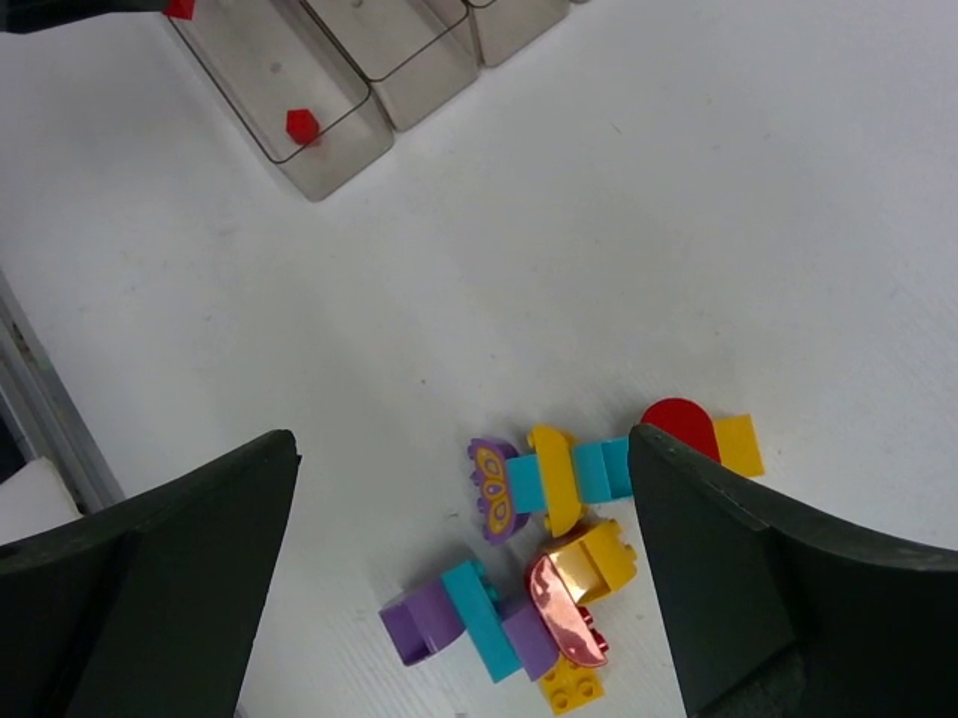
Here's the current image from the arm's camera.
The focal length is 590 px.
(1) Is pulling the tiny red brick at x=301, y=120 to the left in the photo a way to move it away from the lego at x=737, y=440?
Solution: yes
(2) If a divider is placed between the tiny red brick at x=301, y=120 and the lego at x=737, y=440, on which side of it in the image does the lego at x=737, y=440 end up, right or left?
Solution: right
